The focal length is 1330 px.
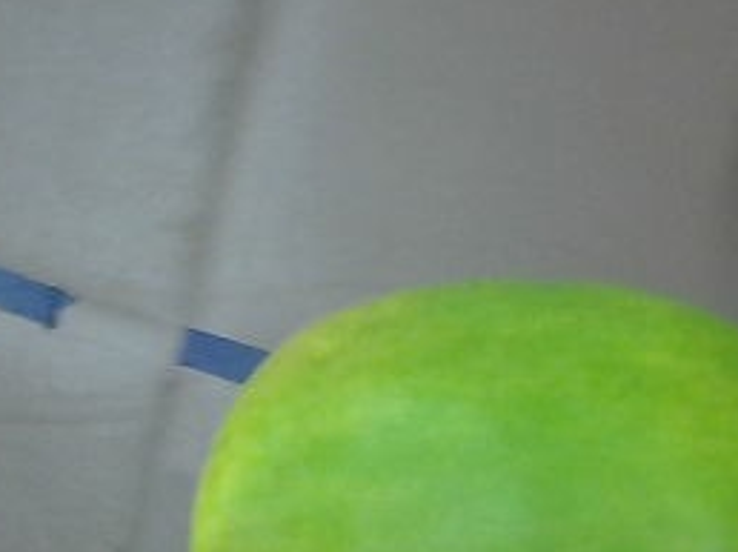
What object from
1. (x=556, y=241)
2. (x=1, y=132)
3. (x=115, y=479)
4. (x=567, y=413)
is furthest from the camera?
(x=115, y=479)

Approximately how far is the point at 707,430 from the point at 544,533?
0.88 inches

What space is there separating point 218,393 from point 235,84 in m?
0.07

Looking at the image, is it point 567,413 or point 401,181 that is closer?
point 567,413

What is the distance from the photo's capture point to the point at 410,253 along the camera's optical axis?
292 millimetres

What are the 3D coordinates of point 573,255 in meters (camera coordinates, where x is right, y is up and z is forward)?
(0.044, 0.004, 0.283)

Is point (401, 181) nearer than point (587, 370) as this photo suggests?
No

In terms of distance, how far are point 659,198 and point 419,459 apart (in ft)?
0.45

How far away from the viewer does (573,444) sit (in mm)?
153

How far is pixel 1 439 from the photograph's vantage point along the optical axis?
1.099ft

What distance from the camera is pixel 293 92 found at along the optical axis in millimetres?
287

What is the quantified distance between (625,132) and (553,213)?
0.076 feet

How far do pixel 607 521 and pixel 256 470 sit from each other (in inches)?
1.64

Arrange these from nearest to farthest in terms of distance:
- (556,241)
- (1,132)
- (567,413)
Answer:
(567,413) → (556,241) → (1,132)

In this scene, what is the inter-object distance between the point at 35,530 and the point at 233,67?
132 millimetres

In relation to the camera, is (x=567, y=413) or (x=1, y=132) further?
(x=1, y=132)

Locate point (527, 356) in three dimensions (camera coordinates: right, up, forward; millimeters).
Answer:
(19, -10, 160)

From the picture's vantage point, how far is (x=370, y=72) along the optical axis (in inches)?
11.08

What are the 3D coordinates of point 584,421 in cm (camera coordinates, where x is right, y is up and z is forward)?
(2.5, -1.7, 15.4)

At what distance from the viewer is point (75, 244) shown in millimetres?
313

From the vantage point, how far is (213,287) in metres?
0.31

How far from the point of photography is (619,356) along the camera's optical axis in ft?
0.52

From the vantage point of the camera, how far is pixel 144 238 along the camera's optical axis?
30.8 cm
